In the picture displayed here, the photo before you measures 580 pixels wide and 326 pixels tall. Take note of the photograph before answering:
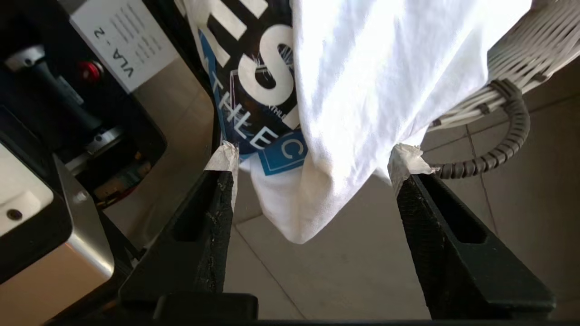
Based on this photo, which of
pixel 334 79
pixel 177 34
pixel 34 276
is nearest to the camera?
pixel 334 79

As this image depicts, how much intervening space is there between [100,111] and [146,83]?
0.295ft

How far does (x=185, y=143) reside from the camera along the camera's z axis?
0.400 meters

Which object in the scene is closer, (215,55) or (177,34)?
(215,55)

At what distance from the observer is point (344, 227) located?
0.739m

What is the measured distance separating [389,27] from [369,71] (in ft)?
0.072

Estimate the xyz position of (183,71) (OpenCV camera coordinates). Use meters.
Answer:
(-0.130, -0.109, 0.350)

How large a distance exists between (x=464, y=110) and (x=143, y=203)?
0.444 meters

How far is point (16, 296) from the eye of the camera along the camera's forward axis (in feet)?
0.783

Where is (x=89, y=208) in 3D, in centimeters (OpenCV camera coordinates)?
(-22.2, 5.0, 32.0)

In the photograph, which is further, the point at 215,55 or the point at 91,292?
the point at 91,292

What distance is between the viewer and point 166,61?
34.8cm

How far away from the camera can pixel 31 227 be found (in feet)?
0.817

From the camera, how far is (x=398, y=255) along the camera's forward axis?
759 mm

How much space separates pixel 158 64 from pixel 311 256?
61.7cm

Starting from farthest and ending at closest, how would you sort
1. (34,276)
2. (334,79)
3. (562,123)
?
(562,123), (34,276), (334,79)

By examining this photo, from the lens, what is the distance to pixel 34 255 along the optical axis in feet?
0.778

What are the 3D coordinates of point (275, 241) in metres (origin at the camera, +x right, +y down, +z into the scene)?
(-0.046, 0.211, 0.790)

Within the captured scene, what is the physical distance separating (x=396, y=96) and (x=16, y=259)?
0.310 m

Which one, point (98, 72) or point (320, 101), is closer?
point (320, 101)

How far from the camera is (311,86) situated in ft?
0.463

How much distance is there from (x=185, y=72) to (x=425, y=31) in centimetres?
28.8

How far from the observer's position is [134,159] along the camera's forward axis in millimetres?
427
